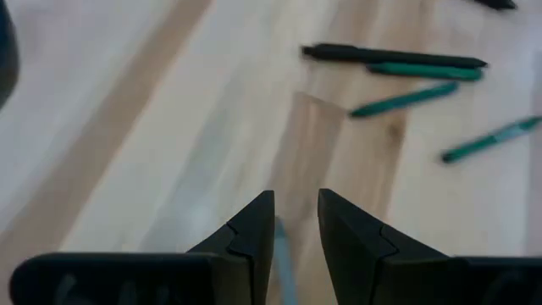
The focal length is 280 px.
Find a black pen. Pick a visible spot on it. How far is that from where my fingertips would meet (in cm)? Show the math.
Where the fingertips would meet: pixel (298, 203), depth ~ 11.0 cm
Black pen: pixel (323, 51), depth ~ 20.2 cm
Forward = object depth - fingertip depth = 20.2 - 11.0 = 9.2 cm
Right of the fingertips ~ 2.7 cm
Down from the fingertips ~ -9.6 cm
Total distance = sqrt(forward**2 + right**2 + down**2) = sqrt(9.2**2 + 2.7**2 + (-9.6)**2) = 13.6 cm
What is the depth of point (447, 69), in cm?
20.6
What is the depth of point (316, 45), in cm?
20.6
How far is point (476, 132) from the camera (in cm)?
19.6
